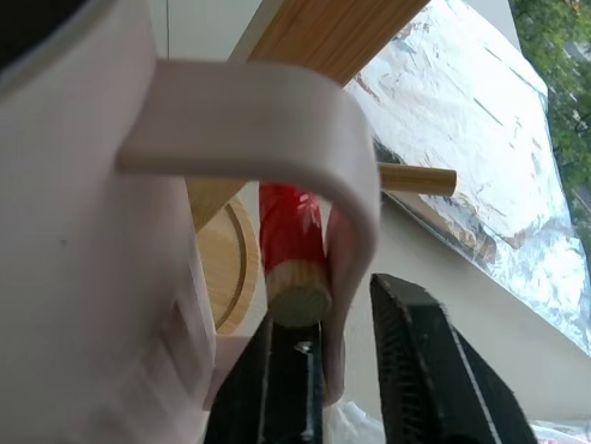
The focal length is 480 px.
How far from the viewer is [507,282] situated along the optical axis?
0.352 meters

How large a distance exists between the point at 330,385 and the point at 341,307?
0.69 inches

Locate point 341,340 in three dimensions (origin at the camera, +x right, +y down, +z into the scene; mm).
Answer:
(7, 19, 77)

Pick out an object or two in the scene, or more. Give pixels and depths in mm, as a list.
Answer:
- red-tipped peg [290, 241]: 76 mm

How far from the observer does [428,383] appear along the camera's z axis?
2.48 inches

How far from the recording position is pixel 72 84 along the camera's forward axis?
2.00 inches

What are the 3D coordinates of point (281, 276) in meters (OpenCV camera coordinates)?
(-0.002, 0.008, 0.073)

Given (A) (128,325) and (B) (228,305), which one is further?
(B) (228,305)

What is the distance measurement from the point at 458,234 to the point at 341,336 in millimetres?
282

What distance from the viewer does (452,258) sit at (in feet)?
1.185

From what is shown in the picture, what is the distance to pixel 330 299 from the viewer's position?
0.072m

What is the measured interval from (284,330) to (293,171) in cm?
3.0

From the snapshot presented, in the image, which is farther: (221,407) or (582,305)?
(582,305)

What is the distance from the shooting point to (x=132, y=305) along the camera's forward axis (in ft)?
0.233

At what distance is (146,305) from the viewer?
74 millimetres

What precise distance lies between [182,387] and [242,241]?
16.1 cm

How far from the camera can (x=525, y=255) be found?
0.371 metres

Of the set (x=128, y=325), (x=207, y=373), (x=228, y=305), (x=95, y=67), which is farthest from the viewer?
(x=228, y=305)
